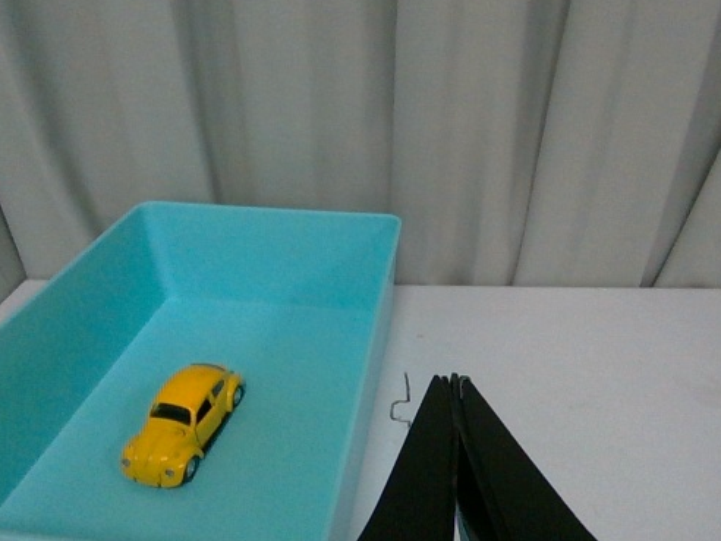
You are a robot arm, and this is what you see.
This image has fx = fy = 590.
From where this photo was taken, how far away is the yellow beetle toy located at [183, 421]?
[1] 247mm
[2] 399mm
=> 2
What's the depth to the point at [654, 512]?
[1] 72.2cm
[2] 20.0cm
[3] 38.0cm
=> 3
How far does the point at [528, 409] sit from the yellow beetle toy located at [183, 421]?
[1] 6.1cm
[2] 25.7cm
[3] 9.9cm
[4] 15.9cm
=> 2
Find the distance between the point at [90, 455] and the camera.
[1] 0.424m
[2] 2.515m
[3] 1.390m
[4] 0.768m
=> 1
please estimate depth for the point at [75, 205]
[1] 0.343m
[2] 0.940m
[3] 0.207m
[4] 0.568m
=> 4
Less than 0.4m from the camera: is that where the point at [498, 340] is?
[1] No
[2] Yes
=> 1
